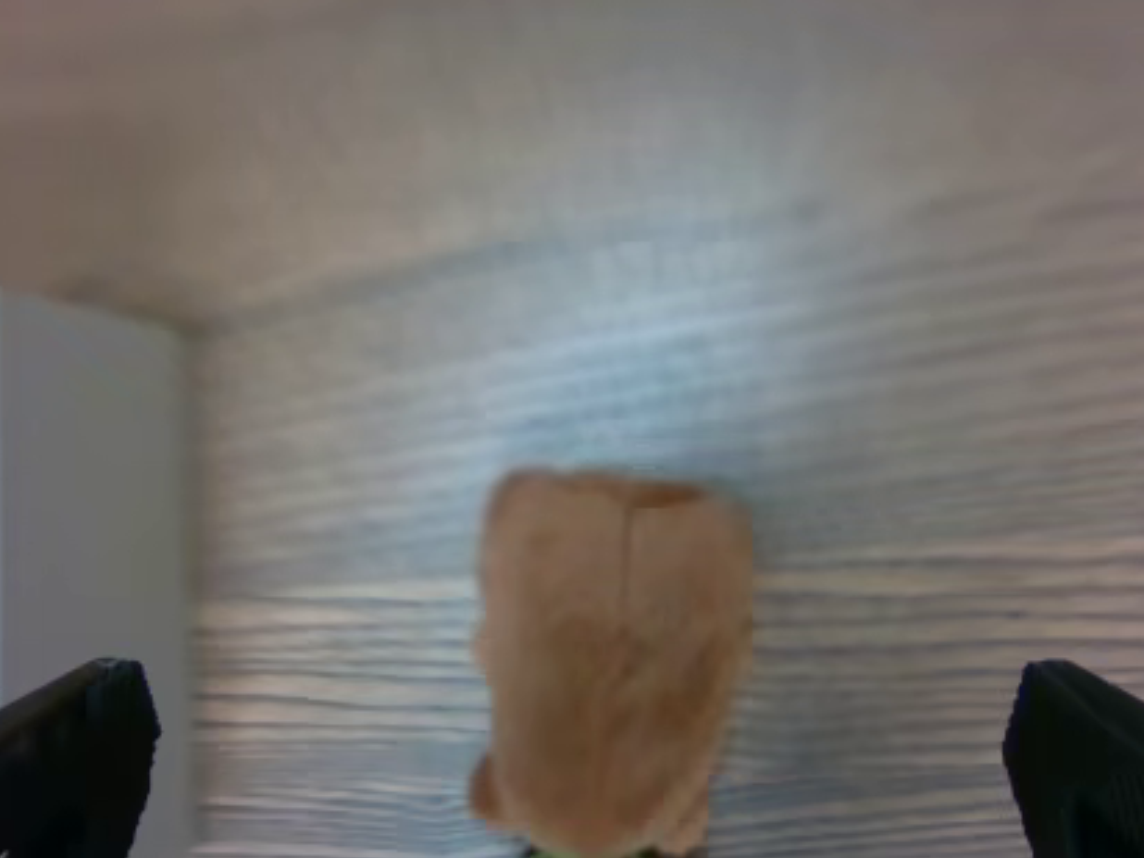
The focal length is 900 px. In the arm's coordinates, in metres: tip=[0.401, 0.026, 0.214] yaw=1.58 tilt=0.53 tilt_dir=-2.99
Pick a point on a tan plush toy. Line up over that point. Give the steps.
Tan plush toy: at (615, 567)
Going straight down, the gripper lands at: (614, 570)
Error right in the image ≈ 0.000 m
Error up in the image ≈ 0.000 m
Image right, in the arm's axes = (cos(yaw), sin(yaw)) = (cos(1.58), sin(1.58)) = (-0.009, 1.000)
Image up, in the arm's axes = (-sin(yaw), cos(yaw)) = (-1.000, -0.009)
Move = error right × image right + error up × image up = 0.000 × (-0.009, 1.000) + 0.000 × (-1.000, -0.009) = (0.000, 0.000) m
Target = tip + move = (0.401, 0.026) + (0.000, 0.000) = (0.401, 0.026) m
Length of the move = √(0.000² + 0.000²) = 0.000 m
Already lined up (within 0.02 m)? 0.000 < 0.02, so yes
